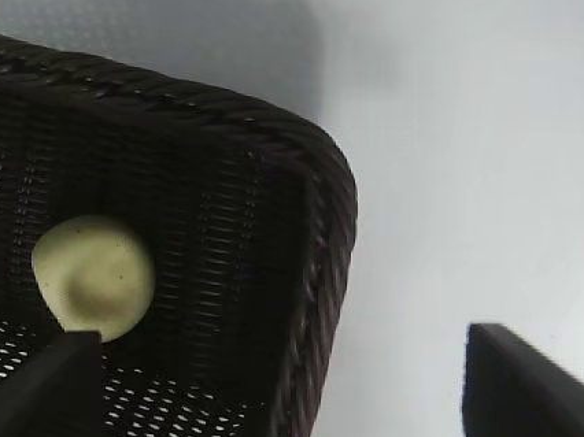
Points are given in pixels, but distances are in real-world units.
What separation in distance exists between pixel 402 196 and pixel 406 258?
0.028 metres

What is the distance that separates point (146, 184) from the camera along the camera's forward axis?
35.0cm

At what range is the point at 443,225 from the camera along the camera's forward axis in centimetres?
32.0

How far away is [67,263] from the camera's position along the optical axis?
32.3 centimetres

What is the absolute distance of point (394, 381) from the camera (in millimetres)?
331

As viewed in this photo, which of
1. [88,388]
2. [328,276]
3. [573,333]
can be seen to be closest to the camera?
[88,388]

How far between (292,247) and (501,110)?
0.112 metres

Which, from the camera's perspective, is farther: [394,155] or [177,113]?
[394,155]

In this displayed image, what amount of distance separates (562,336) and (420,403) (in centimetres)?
7.0

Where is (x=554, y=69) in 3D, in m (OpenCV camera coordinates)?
(0.112, -0.064, 0.305)

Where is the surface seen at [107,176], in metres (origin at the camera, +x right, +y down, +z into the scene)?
(-0.094, -0.022, 0.355)

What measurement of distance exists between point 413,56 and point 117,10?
5.90 inches

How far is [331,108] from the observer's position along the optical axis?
32.8cm

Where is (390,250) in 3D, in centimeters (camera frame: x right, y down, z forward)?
(4.5, 1.5, 32.7)

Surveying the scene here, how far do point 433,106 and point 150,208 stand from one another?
0.146 metres

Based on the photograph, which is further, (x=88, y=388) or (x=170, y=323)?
(x=170, y=323)

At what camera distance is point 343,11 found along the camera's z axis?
1.062ft

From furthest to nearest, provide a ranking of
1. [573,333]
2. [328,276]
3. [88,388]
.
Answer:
[573,333] > [328,276] > [88,388]

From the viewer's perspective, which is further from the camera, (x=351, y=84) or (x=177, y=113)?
(x=351, y=84)

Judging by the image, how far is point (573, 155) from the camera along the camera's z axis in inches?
12.04

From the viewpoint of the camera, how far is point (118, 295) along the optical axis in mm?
328

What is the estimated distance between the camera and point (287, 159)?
0.779 ft

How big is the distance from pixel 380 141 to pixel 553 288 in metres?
0.099
